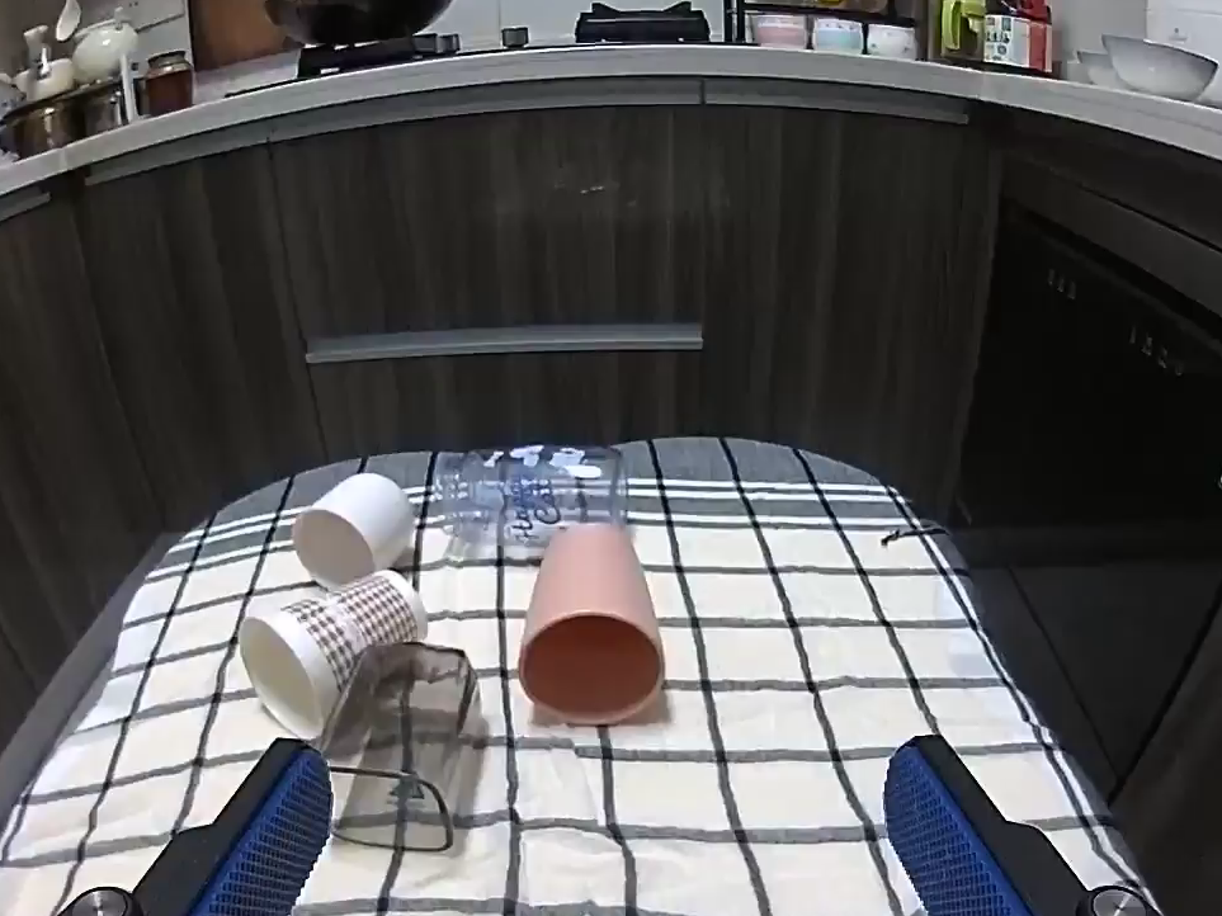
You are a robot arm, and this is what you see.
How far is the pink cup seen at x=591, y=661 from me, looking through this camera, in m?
0.425
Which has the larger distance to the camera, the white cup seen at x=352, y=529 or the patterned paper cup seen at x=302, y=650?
white cup
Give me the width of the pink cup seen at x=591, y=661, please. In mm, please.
65
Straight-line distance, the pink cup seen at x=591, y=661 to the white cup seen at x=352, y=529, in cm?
17.8
